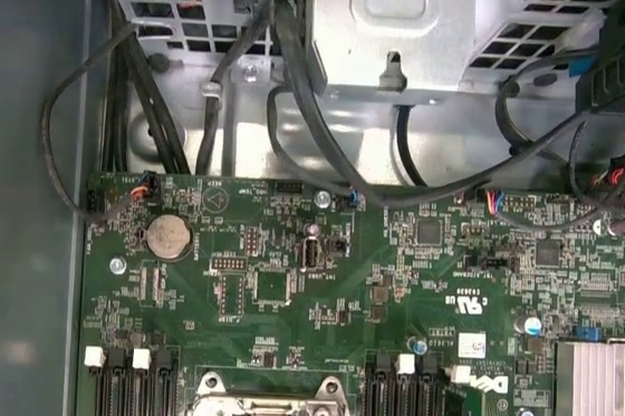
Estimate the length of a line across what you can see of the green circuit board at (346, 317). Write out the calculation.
True size ≈ 22.9 cm
Edges: (85, 254), (555, 368)
Apparent size = √((555 - 85)² + (368 - 254)²) = 484 px
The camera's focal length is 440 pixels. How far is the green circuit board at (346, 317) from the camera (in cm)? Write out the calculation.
Depth = focal length · true size / apparent size = 440 · 22.9 / 484 = 20.8 cm
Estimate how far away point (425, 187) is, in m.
0.21
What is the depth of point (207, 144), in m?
0.22
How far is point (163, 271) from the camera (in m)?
0.21
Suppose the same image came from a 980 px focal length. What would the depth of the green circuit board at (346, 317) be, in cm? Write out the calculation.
Depth = focal length · true size / apparent size = 980 · 22.9 / 484 = 46.4 cm
